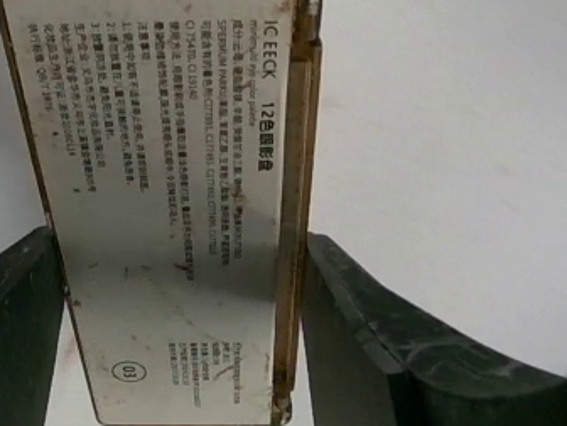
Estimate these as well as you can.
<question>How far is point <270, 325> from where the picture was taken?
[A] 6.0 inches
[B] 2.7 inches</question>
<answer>[A] 6.0 inches</answer>
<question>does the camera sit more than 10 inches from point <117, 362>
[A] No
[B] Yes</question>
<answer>[A] No</answer>
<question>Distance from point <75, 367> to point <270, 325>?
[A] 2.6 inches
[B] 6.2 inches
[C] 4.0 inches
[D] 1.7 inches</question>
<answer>[C] 4.0 inches</answer>
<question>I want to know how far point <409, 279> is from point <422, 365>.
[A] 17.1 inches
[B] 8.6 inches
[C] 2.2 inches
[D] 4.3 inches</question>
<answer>[B] 8.6 inches</answer>
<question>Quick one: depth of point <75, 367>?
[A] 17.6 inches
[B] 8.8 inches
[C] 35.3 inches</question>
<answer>[B] 8.8 inches</answer>
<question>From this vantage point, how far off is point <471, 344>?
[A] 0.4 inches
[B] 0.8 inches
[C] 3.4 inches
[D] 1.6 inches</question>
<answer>[C] 3.4 inches</answer>
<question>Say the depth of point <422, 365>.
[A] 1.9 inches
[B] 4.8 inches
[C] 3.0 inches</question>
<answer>[C] 3.0 inches</answer>
